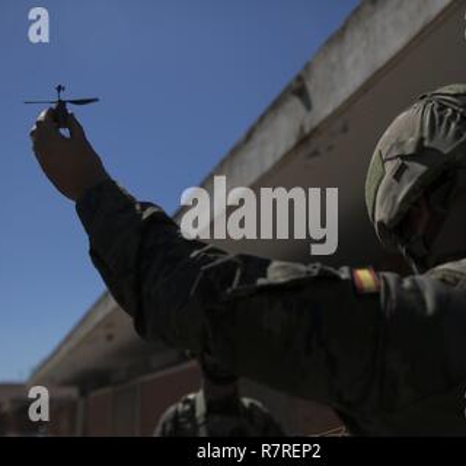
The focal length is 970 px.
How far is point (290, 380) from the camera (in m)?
1.216
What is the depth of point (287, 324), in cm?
120.4
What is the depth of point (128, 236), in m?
1.293
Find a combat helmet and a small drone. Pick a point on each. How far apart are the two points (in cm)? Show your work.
Combat helmet: at (450, 147), depth: about 142.4 cm
Small drone: at (61, 105), depth: about 146.2 cm
Offset across the image: about 58.0 cm
Depth offset = 146.2 - 142.4 = 3.8 cm
Straight-line distance = sqrt(offset across the image^2 + depth offset^2) = sqrt(58.0^2 + 3.8^2) = 58.1 cm
